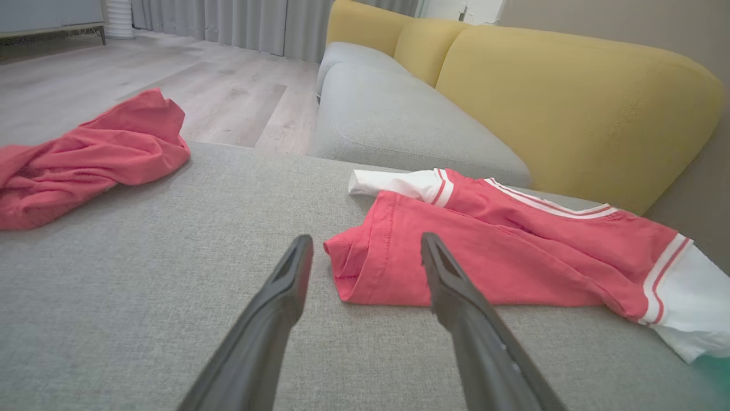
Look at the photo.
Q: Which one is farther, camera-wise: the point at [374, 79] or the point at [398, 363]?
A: point at [374, 79]
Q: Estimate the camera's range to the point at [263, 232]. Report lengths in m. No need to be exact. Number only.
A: 0.26
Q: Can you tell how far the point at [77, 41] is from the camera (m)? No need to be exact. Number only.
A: 2.06
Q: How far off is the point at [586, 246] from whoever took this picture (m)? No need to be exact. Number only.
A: 0.29
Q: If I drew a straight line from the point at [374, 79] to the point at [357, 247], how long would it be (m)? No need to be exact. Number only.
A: 1.08
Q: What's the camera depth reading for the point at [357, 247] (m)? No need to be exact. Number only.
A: 0.22
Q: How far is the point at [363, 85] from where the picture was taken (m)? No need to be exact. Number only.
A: 0.99
